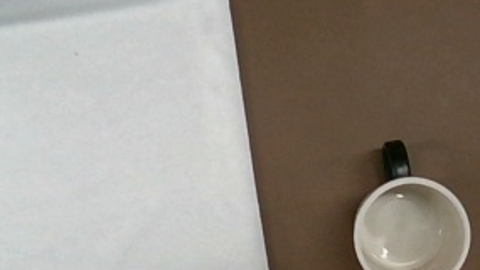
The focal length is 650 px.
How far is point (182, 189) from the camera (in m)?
0.610
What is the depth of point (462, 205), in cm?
61.4
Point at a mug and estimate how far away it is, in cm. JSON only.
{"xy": [411, 225], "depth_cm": 60.9}
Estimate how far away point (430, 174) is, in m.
0.608
